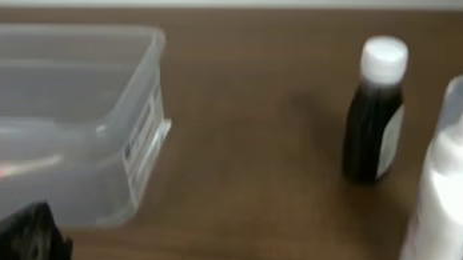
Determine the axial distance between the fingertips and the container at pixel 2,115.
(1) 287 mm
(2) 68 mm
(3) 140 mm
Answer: (1)
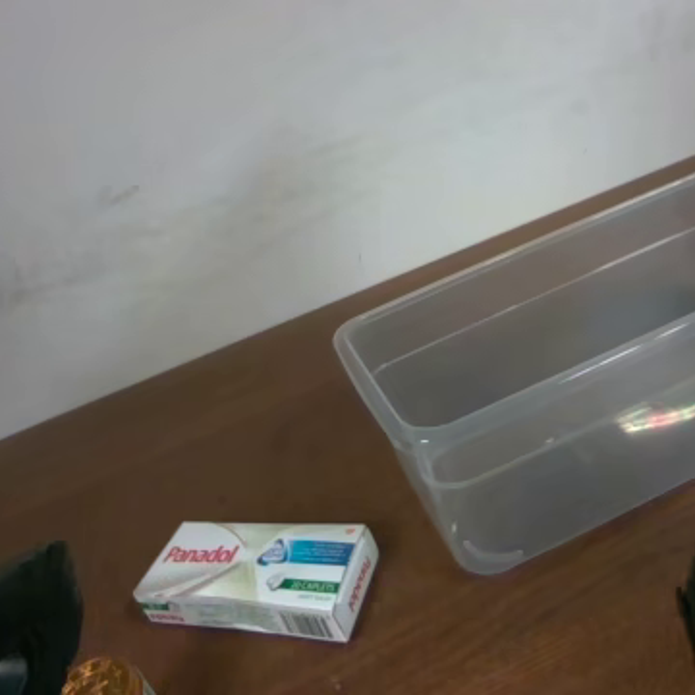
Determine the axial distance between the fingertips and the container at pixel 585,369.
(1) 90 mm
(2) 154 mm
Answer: (2)
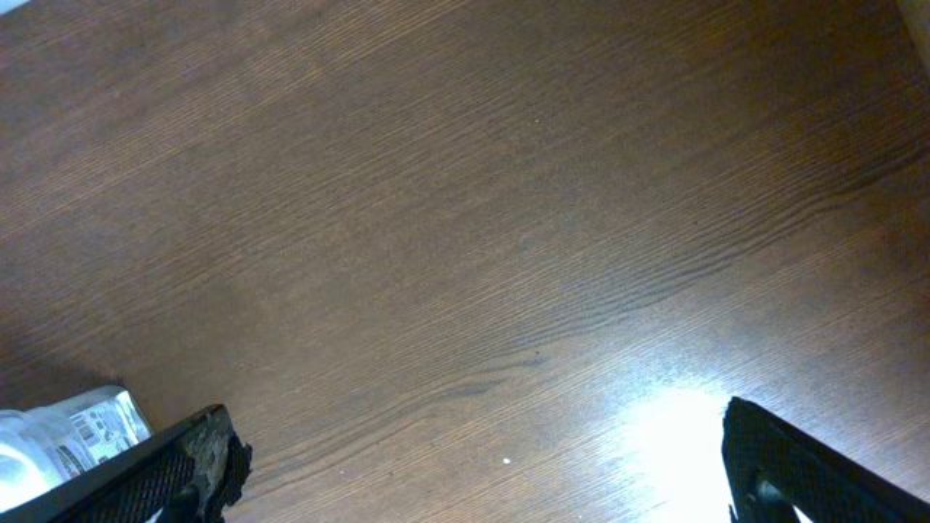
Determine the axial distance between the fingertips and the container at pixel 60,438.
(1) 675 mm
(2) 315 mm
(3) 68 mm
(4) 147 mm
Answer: (4)
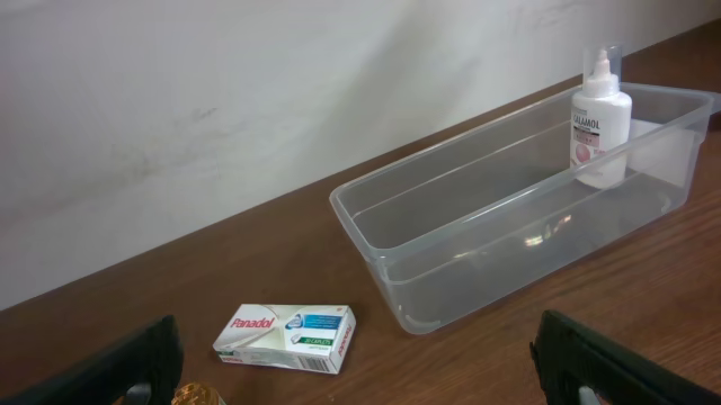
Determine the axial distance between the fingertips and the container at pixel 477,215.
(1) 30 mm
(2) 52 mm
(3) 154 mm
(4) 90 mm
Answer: (3)
